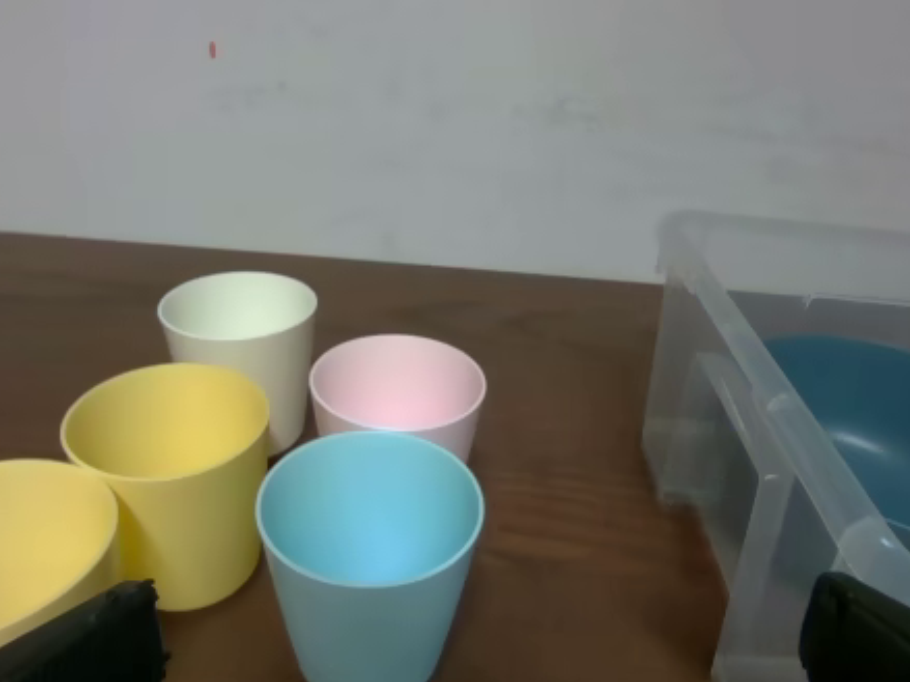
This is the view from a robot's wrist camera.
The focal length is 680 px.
Suppose a gust pushed the blue cup at pixel <370, 498> leftward in the camera's view. Would that bring it nearer to the yellow cup at pixel <162, 428> side to side?
yes
Leave the rightmost of the two items and take the other. Which one gets taken, the pink cup at pixel <392, 382> or the yellow cup at pixel <162, 428>?
the yellow cup
Is the container at pixel <770, 510> neither left of the centre nor in the exact middle of the photo?
yes
If I poke the container at pixel <770, 510> on its right side, will it slide toward the centre of the photo?
yes
